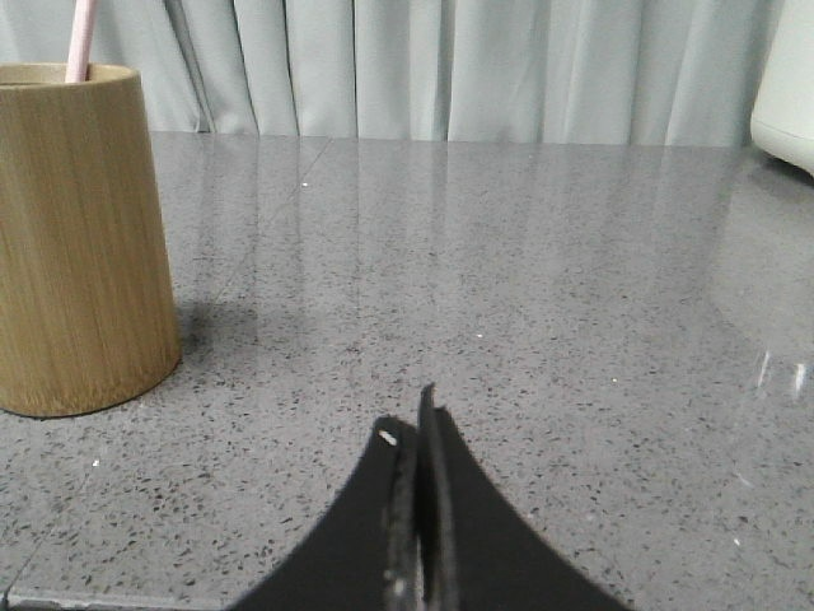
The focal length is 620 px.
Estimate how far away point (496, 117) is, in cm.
72.6
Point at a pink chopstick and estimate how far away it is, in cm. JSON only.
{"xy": [80, 24], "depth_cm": 26.6}
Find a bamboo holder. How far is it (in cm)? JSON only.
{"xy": [89, 325], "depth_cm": 24.7}
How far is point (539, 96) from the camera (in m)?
0.714
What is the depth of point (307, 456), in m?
0.239
